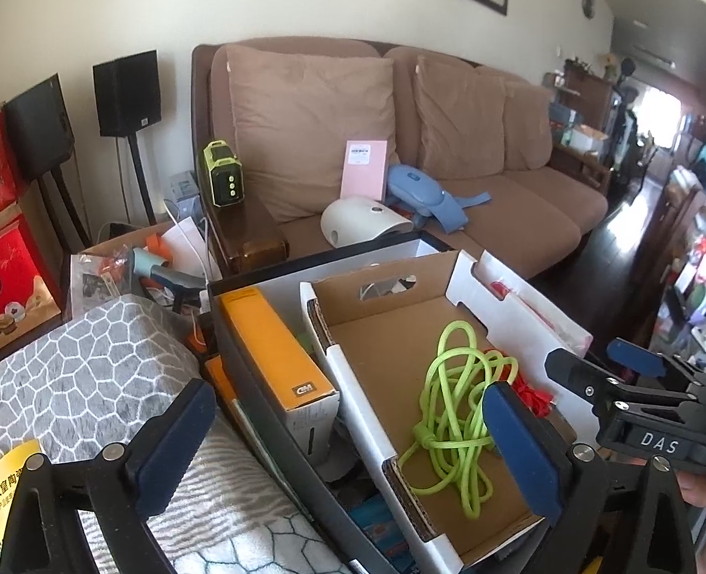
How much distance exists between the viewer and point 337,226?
2.404 ft

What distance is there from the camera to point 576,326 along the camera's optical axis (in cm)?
27.7

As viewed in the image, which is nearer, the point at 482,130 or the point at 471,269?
the point at 471,269

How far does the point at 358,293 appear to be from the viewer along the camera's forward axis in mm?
314

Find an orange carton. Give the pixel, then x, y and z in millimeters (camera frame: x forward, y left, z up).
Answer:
[277,352], at (231, 55, -48)

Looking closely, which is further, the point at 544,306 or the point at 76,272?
the point at 76,272

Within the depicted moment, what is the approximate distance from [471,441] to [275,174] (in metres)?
0.760

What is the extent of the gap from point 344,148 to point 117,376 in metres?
0.792

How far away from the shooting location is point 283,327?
253mm

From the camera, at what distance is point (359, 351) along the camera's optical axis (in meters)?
0.299

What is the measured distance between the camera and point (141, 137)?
31.61 inches

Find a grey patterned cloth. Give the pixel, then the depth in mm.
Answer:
(87,373), 249 mm

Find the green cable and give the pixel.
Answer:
(451, 415)

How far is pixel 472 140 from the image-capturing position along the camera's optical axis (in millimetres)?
1166

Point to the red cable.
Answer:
(530, 394)

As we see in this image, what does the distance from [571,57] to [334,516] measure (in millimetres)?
3273

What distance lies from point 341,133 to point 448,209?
364mm

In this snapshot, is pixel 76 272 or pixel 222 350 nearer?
pixel 222 350

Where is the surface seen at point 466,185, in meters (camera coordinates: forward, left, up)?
(1.138, -0.427, 0.382)

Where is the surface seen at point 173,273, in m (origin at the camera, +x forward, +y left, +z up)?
(0.595, 0.368, 0.029)

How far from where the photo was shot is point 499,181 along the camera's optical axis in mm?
1243
